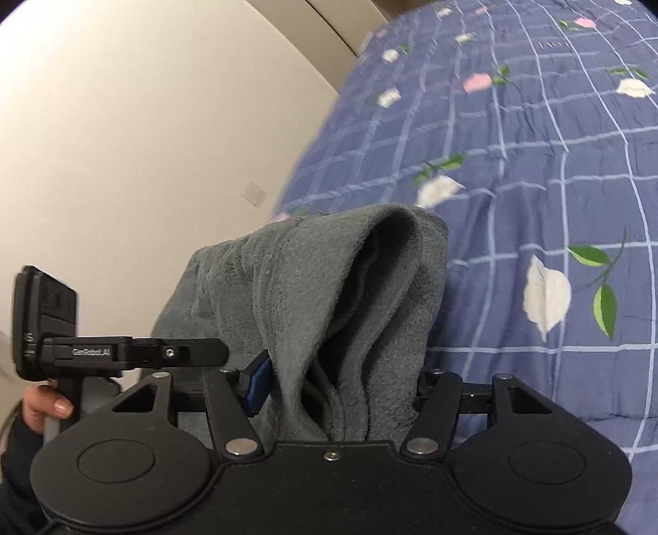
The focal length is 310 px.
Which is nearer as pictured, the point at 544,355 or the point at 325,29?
the point at 544,355

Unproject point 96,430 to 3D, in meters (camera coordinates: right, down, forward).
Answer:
(-0.053, 0.032, 0.047)

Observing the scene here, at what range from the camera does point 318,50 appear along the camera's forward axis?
1.367 meters

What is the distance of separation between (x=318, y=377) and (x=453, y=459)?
0.069 meters

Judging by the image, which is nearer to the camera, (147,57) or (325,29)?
(147,57)

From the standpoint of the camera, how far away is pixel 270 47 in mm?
1254

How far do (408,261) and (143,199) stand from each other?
1.098 metres

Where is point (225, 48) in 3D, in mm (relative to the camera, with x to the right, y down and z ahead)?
(-515, -1116, 1070)

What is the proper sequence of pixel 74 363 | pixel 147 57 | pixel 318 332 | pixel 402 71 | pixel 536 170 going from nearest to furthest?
pixel 318 332
pixel 74 363
pixel 536 170
pixel 402 71
pixel 147 57

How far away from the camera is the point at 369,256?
11.2 cm

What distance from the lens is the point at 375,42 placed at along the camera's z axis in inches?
26.74

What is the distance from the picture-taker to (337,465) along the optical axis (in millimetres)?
50

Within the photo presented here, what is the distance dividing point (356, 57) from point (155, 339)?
1.770 m

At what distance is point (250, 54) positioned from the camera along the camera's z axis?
1174 mm

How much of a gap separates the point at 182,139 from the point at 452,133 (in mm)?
1075

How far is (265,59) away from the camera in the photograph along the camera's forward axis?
4.060 ft

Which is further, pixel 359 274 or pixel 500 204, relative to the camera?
pixel 500 204

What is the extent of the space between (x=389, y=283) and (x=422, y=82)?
0.449 m

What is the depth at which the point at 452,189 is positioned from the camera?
0.264 meters

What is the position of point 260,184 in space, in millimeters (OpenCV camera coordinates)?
(-319, -434, 1268)

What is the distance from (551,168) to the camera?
0.204 meters

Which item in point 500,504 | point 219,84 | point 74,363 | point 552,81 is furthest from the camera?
point 219,84

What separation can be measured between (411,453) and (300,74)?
5.966 ft
